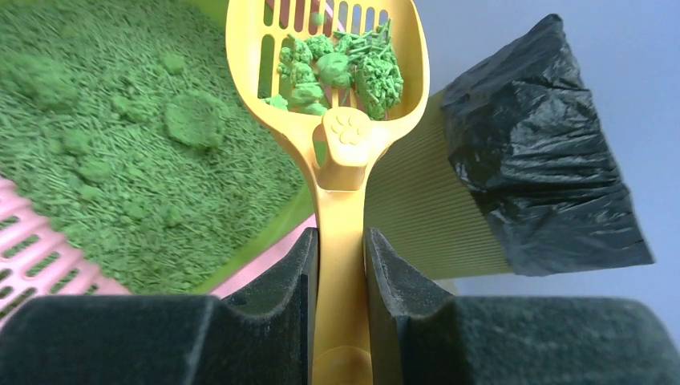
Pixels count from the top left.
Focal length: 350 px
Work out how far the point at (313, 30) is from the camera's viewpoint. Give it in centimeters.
Around 19.5 cm

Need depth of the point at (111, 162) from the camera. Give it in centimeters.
Around 26.0 cm

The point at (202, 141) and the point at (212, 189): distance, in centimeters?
Around 4.4 cm

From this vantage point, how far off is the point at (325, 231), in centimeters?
Around 13.6 cm

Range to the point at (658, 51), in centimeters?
Around 46.5 cm

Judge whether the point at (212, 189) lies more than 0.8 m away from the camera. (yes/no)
No

